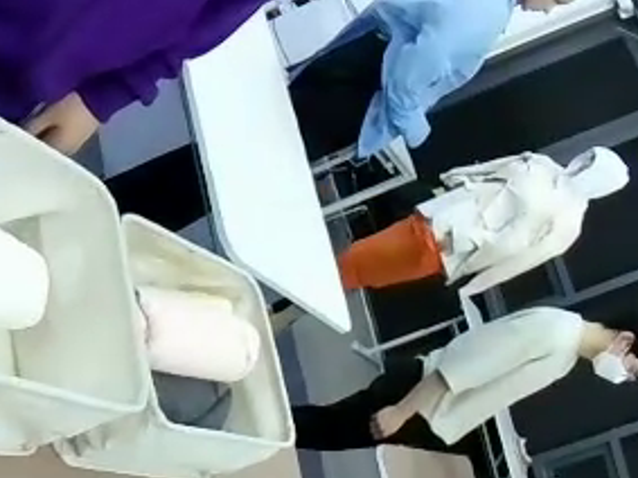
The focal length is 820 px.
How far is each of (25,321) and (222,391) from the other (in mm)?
298

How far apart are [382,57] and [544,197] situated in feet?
3.50

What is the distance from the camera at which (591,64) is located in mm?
4774

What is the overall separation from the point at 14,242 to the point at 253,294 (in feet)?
1.28

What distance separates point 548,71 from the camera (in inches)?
192.34

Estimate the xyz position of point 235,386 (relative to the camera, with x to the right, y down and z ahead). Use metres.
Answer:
(-0.097, 0.174, 0.949)

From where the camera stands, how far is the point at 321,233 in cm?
189.4

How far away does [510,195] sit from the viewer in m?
3.08

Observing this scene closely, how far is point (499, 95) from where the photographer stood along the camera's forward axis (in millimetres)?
4973

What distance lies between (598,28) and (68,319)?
189.15 inches

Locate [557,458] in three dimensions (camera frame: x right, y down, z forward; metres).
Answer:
(1.324, 1.143, 4.187)

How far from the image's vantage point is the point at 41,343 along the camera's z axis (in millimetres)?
687

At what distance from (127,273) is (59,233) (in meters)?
0.08

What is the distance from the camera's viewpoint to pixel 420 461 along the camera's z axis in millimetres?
2224

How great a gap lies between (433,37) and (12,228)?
1.55 meters

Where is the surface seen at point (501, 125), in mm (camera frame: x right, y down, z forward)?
(1129, -703, 4906)

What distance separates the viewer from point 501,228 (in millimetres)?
3097

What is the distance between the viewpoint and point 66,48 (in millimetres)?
701
